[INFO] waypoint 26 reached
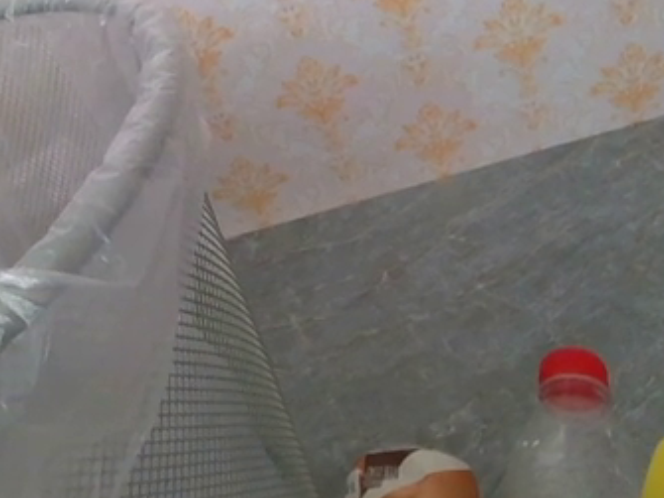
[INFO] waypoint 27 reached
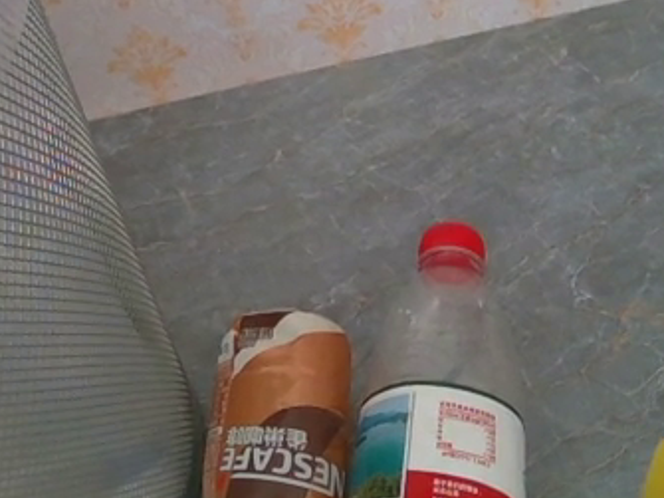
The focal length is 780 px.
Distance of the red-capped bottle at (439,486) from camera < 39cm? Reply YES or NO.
YES

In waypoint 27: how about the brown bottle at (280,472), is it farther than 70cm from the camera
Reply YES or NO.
NO

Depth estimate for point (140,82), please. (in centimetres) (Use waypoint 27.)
55.9

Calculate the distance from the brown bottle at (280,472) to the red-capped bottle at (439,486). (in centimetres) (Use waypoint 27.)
6.0

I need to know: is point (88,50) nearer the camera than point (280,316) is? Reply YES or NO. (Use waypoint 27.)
NO

